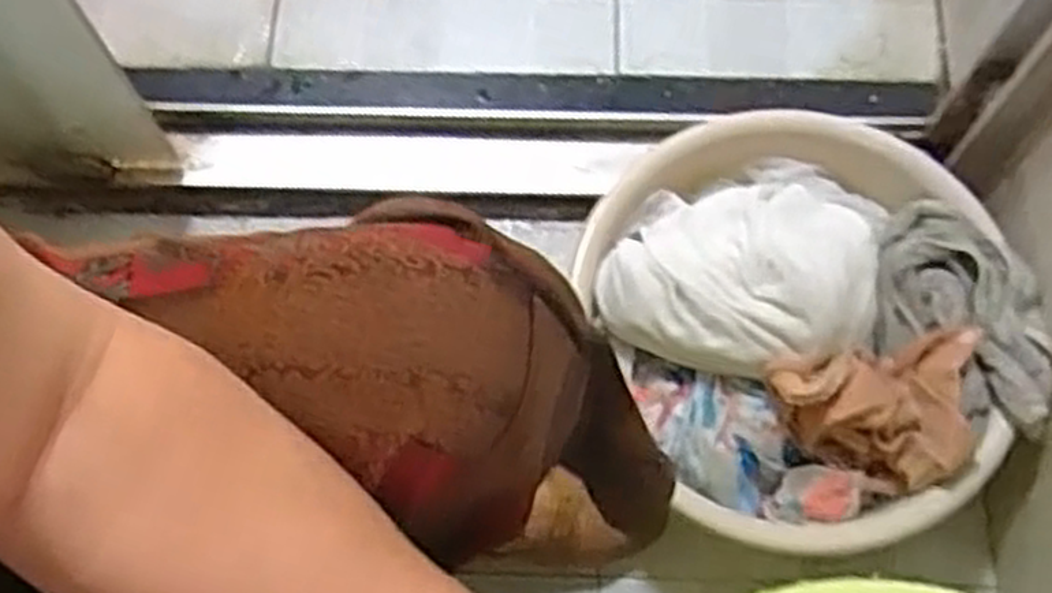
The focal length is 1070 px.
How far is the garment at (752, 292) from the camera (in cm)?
71.9
